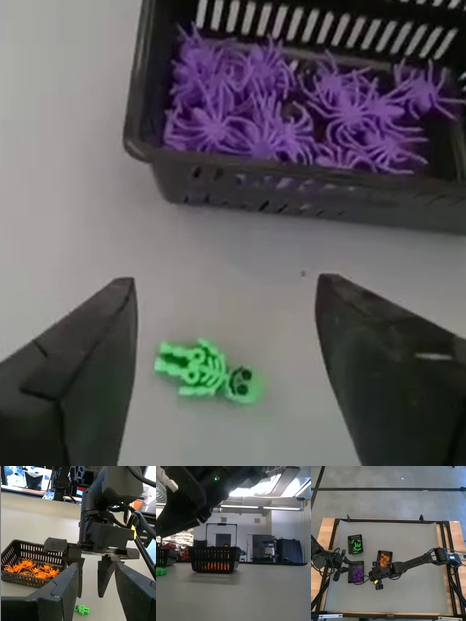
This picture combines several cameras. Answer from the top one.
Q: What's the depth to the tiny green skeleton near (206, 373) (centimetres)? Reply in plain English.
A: In this image, the depth of the tiny green skeleton near (206, 373) is roughly 16.6 centimetres.
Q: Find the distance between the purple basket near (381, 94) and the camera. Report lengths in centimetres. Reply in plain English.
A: The range from the camera to the purple basket near (381, 94) is 22.7 centimetres.
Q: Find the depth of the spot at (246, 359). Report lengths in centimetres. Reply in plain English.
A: The camera is separated from the spot at (246, 359) by 17.7 centimetres.
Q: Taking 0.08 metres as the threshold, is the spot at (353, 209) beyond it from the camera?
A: Yes
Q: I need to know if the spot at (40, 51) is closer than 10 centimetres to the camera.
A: No
